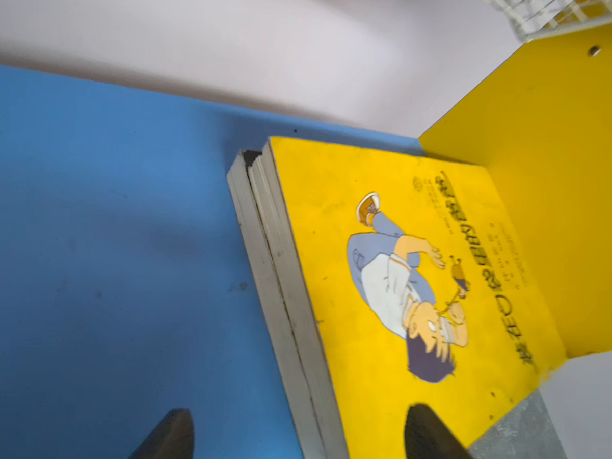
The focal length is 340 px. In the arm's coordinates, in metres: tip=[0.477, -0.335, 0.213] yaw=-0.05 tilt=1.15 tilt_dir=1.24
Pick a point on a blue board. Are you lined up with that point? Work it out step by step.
Blue board: pixel (10, 248)
Spot straight below the gripper: (223, 446)
Error right in the image ≈ -0.086 m
Error up in the image ≈ 0.054 m
Image right, in the arm's axes = (cos(yaw), sin(yaw)) = (cos(-0.05), sin(-0.05)) = (0.999, -0.050)
Image up, in the arm's axes = (-sin(yaw), cos(yaw)) = (0.050, 0.999)
Move = error right · image right + error up · image up = -0.086 · (0.999, -0.050) + 0.054 · (0.050, 0.999) = (-0.083, 0.058) m
New position = tip + move = (0.477, -0.335) + (-0.083, 0.058) = (0.394, -0.277) m
Distance to move = √((-0.083)² + 0.058²) = 0.101 m
Lined up (within 0.02 m)? 0.101 ≥ 0.02, so no
